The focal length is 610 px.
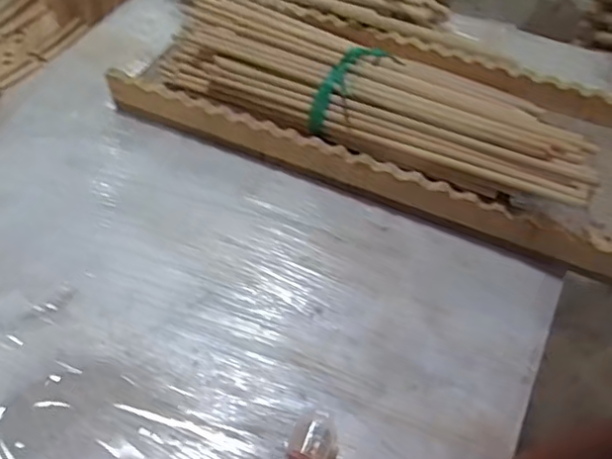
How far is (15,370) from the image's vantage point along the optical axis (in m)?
0.741

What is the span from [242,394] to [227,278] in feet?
0.564

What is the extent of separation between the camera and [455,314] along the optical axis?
815mm

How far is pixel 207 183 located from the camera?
95.2 cm

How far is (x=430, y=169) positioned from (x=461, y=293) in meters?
0.181

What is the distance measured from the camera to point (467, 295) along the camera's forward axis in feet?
2.718

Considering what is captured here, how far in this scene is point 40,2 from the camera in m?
1.929

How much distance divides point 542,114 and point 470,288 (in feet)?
1.152

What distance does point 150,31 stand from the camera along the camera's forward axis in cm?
126.0

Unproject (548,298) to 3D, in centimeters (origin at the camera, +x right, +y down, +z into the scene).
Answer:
(33.1, 9.4, 82.2)

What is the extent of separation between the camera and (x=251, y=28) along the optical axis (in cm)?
101.4

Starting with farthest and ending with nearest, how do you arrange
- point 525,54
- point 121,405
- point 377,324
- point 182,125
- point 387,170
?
1. point 525,54
2. point 182,125
3. point 387,170
4. point 377,324
5. point 121,405

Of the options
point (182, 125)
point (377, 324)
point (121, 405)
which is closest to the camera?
point (121, 405)

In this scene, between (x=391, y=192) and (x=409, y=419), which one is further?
(x=391, y=192)

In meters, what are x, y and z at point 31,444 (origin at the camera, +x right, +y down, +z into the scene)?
(-0.308, 0.241, 0.683)

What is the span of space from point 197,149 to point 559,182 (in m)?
0.561

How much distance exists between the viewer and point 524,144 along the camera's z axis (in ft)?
2.681

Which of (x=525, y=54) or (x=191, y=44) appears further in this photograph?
(x=525, y=54)

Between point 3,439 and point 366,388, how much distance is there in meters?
0.420

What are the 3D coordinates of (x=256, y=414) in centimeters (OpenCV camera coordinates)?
(-5.9, 22.0, 72.0)

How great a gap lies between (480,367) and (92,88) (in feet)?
2.712

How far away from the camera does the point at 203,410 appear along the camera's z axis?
722mm

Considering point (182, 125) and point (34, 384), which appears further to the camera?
point (182, 125)
